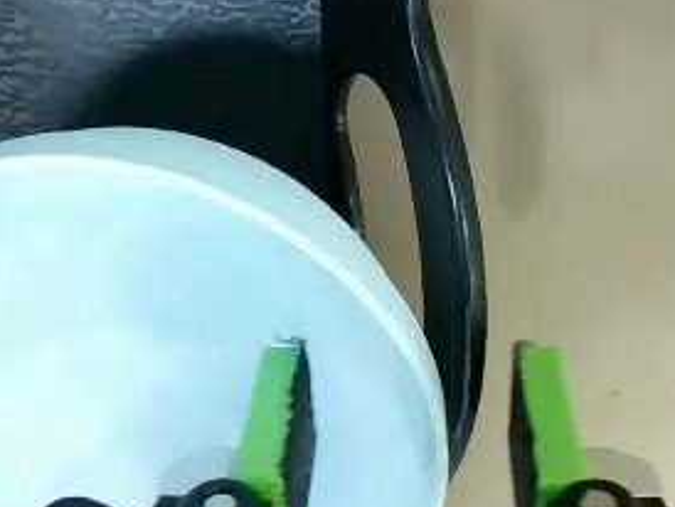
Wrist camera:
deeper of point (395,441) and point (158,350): point (158,350)
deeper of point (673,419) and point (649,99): point (673,419)
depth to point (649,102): 16.2 centimetres
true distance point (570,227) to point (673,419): 6.0 centimetres
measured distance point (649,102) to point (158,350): 10.6 centimetres
